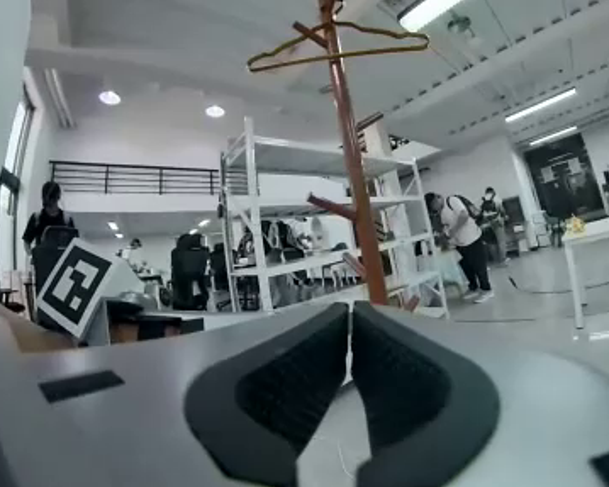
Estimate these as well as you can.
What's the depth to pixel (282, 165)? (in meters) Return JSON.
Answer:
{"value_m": 2.264}
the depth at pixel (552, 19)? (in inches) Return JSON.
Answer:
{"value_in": 49.0}
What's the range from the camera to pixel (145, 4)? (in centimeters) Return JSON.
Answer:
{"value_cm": 128.8}
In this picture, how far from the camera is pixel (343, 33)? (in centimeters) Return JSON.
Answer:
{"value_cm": 165.4}
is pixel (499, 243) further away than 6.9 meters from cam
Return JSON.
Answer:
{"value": false}
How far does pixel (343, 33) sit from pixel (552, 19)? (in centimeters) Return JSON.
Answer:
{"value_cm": 243.6}
